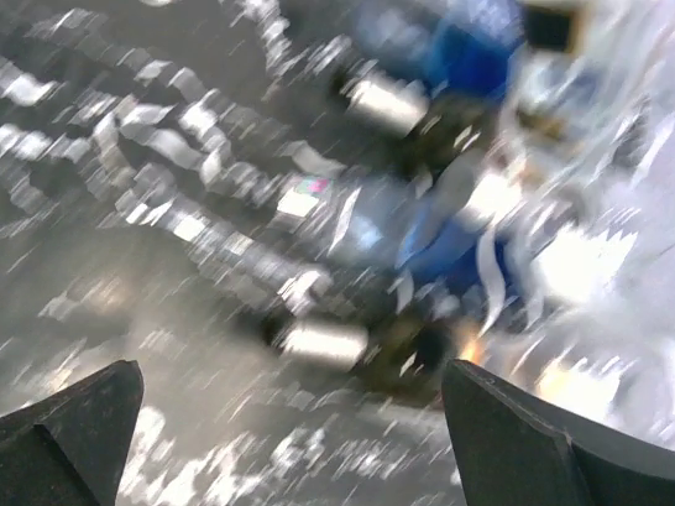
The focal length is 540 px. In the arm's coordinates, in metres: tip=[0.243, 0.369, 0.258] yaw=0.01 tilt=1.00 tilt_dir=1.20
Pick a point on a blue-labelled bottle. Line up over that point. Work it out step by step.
Blue-labelled bottle: at (440, 42)
Going straight down, the gripper lands at: (113, 338)
Offset right in the image ≈ 0.252 m
Offset up in the image ≈ 0.239 m
Image right, in the arm's axes = (cos(yaw), sin(yaw)) = (cos(0.01), sin(0.01)) = (1.000, 0.010)
Image up, in the arm's axes = (-sin(yaw), cos(yaw)) = (-0.010, 1.000)
Move = offset right × image right + offset up × image up = 0.252 × (1.000, 0.010) + 0.239 × (-0.010, 1.000) = (0.250, 0.242) m
Target = tip + move = (0.243, 0.369) + (0.250, 0.242) = (0.493, 0.611) m
Distance to move = √(0.250² + 0.242²) = 0.348 m
Lined up before moving (within 0.02 m)? 0.348 ≥ 0.02, so no
